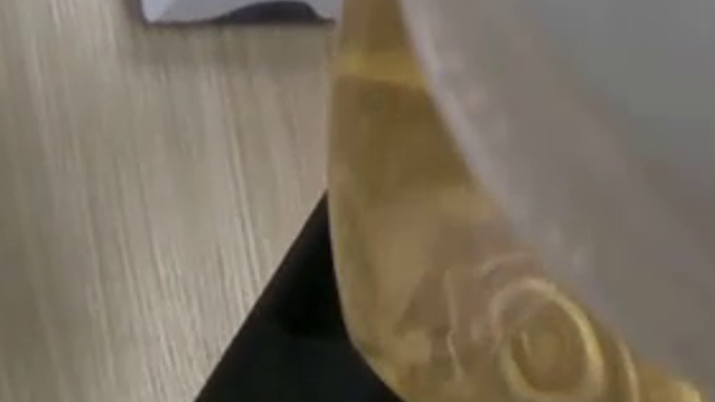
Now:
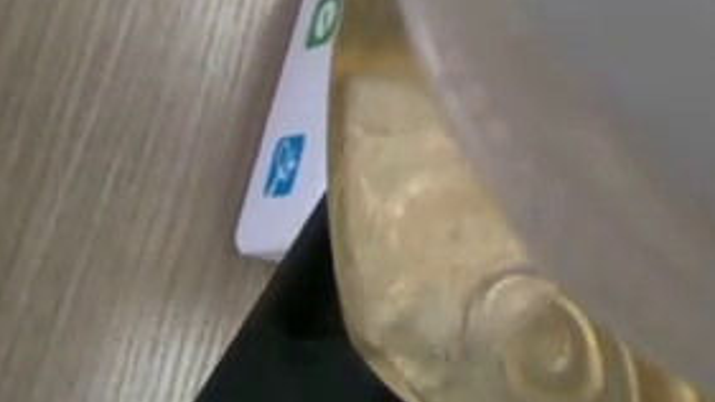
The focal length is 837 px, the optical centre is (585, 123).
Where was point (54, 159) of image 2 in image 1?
[15, 4]
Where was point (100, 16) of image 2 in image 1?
out of view
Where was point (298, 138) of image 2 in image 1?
out of view
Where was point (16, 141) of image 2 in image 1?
out of view
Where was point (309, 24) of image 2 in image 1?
out of view
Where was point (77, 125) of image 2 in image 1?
out of view
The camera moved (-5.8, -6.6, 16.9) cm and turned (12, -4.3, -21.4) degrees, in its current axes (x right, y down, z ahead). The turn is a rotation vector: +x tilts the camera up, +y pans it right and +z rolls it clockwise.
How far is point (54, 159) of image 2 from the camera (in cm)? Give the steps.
Match in image 1: (15, 4)
Lens distortion: small
Corrected for the turn = (15, 4) rotated by (-12, 4.3, 21.4) degrees = (161, 4)
Disparity in y = 4 - 159 = -155 px
Pixels from centre = 4 - 123 = -119 px
Depth = (focal length * move down - pixels from centre * move ahead) / disparity = (837 * (-6.6) - (-119) * 16.9) / (-155) = (-5524.2 - (-2011.1)) / (-155) = -3513.1 / (-155) = 22.7 cm
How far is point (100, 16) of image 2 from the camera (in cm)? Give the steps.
Match in image 1: out of view, so can't triangulate
Estimated depth ~ 23.1 cm
